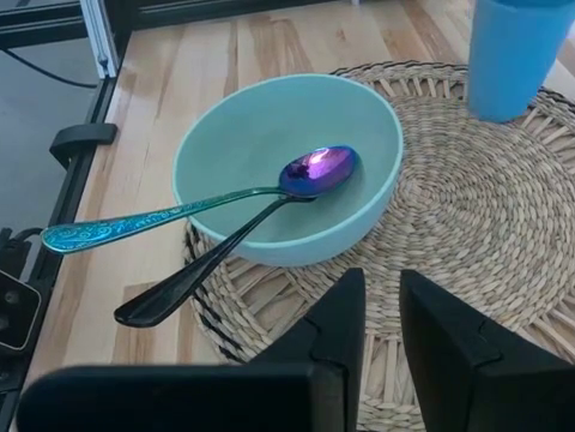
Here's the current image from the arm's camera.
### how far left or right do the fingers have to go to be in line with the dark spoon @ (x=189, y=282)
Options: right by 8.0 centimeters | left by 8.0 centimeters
left by 8.0 centimeters

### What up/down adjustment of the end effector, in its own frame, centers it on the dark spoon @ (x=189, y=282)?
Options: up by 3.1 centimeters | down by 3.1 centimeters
down by 3.1 centimeters

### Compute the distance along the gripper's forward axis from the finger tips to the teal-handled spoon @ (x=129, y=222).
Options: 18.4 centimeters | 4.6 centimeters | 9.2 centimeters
9.2 centimeters

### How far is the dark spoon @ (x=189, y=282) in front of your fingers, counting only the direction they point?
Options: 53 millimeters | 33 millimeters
53 millimeters

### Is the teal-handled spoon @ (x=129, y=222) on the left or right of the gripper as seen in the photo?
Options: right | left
left

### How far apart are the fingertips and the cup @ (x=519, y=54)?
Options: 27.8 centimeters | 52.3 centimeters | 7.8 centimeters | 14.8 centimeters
27.8 centimeters

